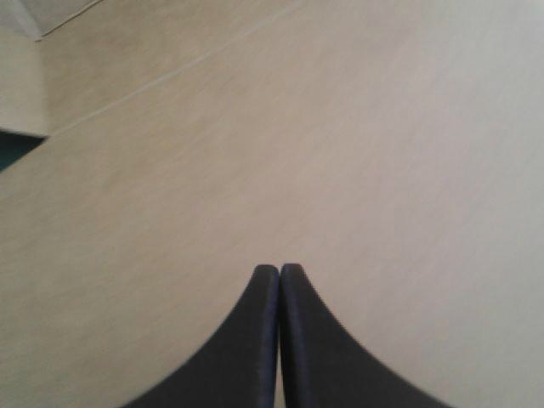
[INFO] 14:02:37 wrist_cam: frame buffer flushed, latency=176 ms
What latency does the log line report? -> 176 ms
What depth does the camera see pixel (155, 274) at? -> 22.9 cm
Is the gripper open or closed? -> Closed, or very nearly
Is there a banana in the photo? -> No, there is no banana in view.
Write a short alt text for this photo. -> A dark two-fingered gripper points over a mostly bare, pale beige surface.
